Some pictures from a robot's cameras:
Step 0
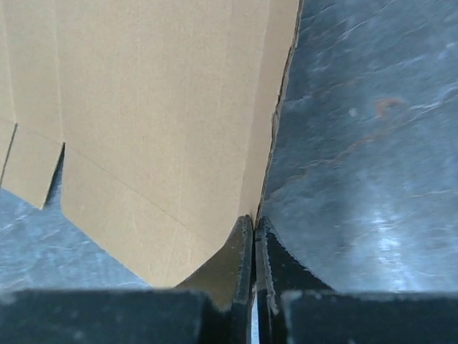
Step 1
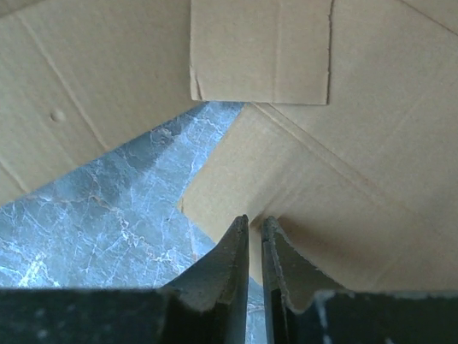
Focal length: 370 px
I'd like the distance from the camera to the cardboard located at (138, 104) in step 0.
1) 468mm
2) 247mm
2
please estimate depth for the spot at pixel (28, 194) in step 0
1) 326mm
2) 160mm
1
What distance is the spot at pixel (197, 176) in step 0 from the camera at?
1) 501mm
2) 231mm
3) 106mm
2
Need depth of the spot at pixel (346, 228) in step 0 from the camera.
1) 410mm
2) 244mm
2
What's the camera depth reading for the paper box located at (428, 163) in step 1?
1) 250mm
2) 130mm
2
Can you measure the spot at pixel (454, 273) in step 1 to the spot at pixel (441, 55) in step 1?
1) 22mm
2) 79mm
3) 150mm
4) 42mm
2
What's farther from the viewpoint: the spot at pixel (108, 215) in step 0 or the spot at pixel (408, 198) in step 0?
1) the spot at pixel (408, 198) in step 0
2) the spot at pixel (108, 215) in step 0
2
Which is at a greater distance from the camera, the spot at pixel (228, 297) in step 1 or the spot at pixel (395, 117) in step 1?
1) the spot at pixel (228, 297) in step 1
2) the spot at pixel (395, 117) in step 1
2
